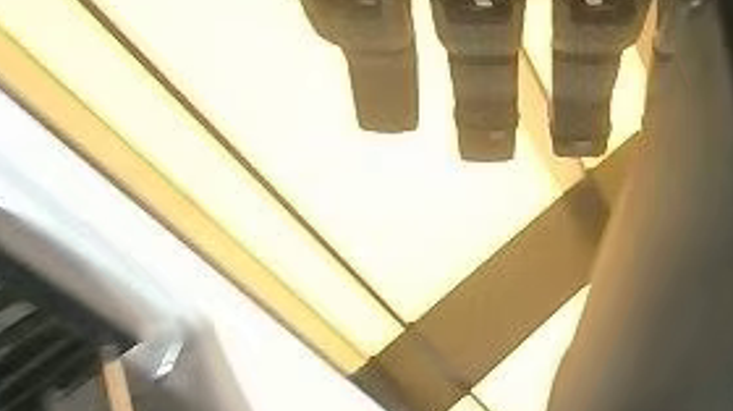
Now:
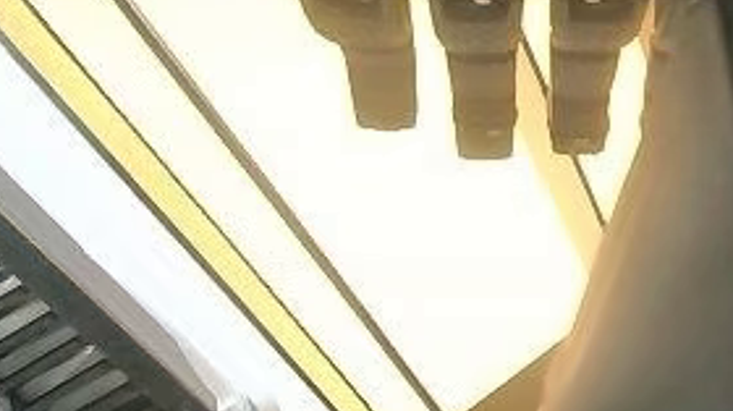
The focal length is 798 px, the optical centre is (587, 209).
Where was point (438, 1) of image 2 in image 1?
on the gripper
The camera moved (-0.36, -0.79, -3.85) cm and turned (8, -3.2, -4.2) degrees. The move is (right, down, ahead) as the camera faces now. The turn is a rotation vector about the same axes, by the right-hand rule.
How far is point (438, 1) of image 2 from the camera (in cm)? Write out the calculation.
Same point in image 1: it moves with the camera, so can't triangulate
Depth by eye ≈ 10.9 cm
